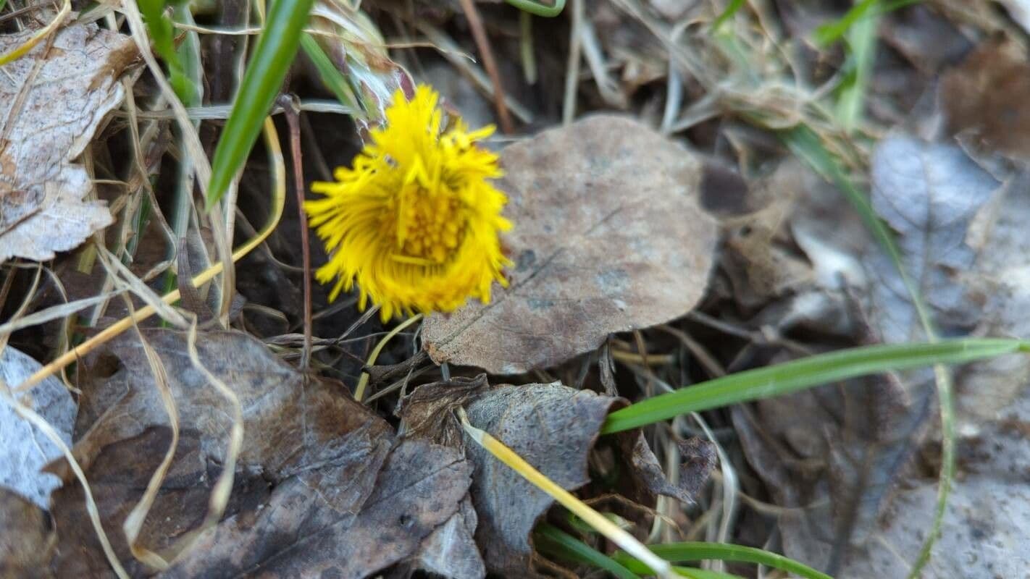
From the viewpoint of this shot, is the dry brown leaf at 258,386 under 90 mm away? No.
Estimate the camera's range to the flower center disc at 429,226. 112 mm.
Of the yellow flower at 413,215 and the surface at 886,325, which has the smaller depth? The yellow flower at 413,215.
